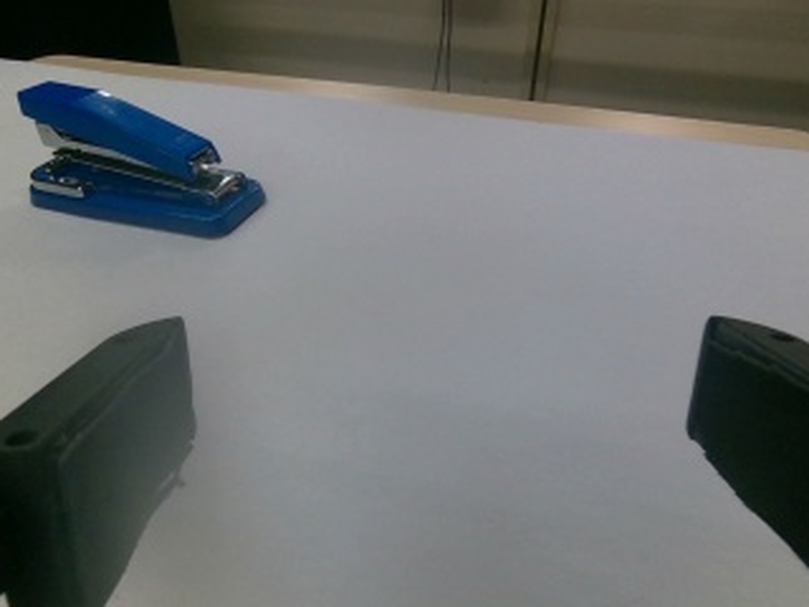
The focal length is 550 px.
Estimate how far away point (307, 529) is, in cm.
15.6
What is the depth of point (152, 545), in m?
0.15
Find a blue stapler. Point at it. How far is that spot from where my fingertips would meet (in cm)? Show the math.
Where the fingertips would meet: at (434, 344), depth ≈ 11.2 cm
Blue stapler: at (132, 173), depth ≈ 28.8 cm
Forward = object depth - fingertip depth = 28.8 - 11.2 = 17.6 cm
Right of the fingertips ≈ -14.4 cm
Down from the fingertips ≈ -7.7 cm
Total distance = √(forward² + right² + down²) = √(17.6² + (-14.4)² + (-7.7)²) = 24.0 cm
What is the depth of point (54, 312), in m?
0.23
